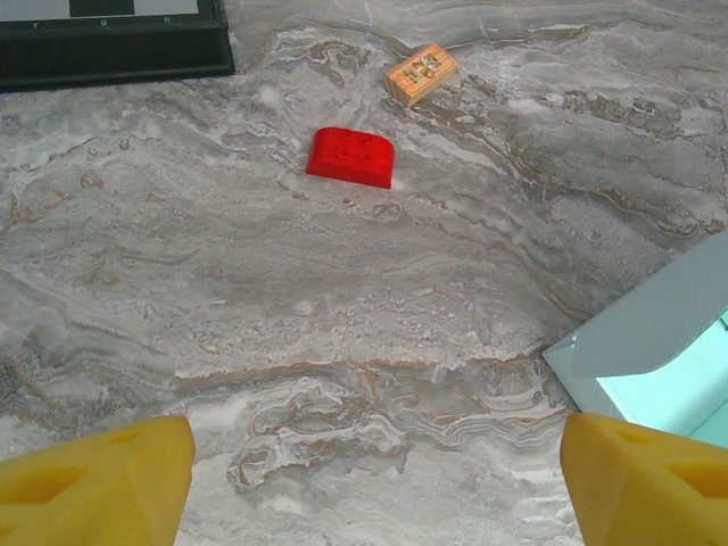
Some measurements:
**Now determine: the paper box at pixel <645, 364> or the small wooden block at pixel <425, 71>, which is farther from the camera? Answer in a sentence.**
Given the paper box at pixel <645, 364> and the small wooden block at pixel <425, 71>, the farther one from the lens is the small wooden block.

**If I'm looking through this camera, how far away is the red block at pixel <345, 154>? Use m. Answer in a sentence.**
In this image, the depth of the red block at pixel <345, 154> is roughly 0.316 metres.

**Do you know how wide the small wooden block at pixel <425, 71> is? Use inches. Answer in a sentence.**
The small wooden block at pixel <425, 71> is roughly 1.3 inches across.

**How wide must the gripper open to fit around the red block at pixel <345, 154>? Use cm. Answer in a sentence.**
Width-wise, the red block at pixel <345, 154> comes in at 3.6 centimetres.

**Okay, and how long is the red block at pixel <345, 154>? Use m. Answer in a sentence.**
From one end to the other, the red block at pixel <345, 154> is roughly 0.060 metres.

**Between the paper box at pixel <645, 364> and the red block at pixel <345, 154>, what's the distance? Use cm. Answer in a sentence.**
From the paper box at pixel <645, 364> to the red block at pixel <345, 154> it is 22.2 centimetres.

